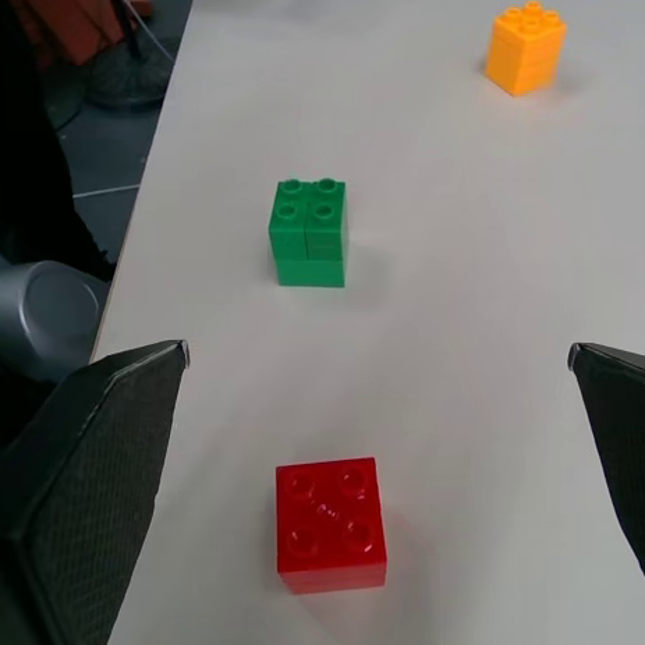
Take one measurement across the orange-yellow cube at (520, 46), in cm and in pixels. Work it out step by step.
Real span: about 4.0 cm
Endpoints: (490, 39), (558, 56)
Span in the image = sqrt((558 - 490)^2 + (56 - 39)^2) = 70 px
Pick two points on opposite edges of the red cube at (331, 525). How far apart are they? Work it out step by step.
Real span: about 2.9 cm
Endpoints: (278, 531), (380, 521)
Span in the image = sqrt((380 - 278)^2 + (531 - 521)^2) = 102 px
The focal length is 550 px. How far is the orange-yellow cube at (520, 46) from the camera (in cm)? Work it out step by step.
Depth = focal length * real span / span in the image = 550 * 4.0 / 70 = 31.4 cm
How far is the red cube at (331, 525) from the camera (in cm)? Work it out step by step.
Depth = focal length * real span / span in the image = 550 * 2.9 / 102 = 15.6 cm
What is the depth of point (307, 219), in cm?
22.4
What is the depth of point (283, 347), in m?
0.232
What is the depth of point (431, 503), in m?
0.188
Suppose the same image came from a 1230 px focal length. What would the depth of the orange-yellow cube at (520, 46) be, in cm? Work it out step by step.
Depth = focal length * real span / span in the image = 1230 * 4.0 / 70 = 70.3 cm
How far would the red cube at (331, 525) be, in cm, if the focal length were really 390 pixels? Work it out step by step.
Depth = focal length * real span / span in the image = 390 * 2.9 / 102 = 11.1 cm
